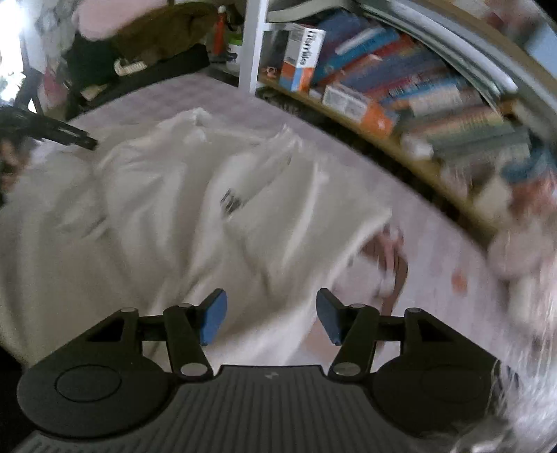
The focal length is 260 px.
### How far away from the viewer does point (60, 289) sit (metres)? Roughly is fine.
The depth is 0.20 metres.

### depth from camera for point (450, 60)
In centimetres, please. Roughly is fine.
I'd estimate 26 centimetres.

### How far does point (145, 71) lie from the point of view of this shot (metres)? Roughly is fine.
It's roughly 0.49 metres from the lens.

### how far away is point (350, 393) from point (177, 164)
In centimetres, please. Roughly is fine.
Around 35 centimetres.

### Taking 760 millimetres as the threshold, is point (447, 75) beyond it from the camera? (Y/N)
N

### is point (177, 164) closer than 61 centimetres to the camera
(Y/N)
Y

